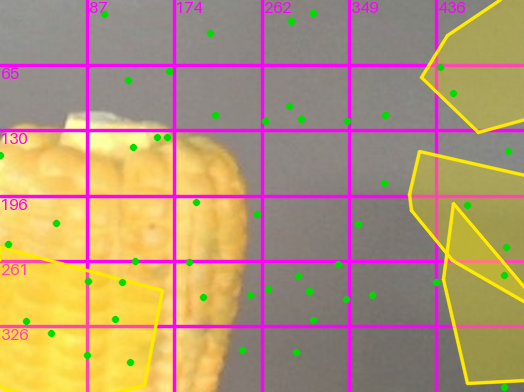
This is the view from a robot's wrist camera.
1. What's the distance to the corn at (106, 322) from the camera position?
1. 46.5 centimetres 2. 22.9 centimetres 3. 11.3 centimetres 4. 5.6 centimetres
3
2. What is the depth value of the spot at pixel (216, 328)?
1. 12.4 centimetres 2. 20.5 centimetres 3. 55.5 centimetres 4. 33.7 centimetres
1
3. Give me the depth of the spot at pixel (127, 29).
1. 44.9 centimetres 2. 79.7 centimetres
1
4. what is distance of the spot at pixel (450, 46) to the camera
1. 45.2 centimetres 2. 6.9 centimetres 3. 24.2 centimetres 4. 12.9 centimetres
1
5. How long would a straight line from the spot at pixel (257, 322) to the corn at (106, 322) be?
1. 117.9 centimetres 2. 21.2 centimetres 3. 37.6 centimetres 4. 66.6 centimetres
3
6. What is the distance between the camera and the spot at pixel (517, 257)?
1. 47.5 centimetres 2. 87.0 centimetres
1
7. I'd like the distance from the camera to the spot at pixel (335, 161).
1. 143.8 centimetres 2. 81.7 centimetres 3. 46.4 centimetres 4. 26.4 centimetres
3
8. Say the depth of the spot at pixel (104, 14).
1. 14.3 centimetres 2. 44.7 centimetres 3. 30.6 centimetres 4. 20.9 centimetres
2
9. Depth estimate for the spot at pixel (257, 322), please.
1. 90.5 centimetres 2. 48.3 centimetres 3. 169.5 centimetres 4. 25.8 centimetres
2
